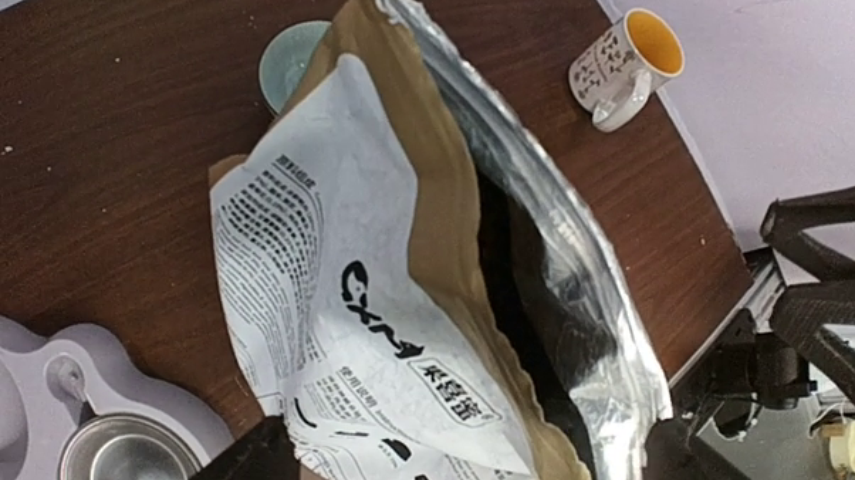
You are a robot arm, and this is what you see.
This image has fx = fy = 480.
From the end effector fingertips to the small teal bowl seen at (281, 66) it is 37cm.
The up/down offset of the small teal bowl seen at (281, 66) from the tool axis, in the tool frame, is 4cm up.
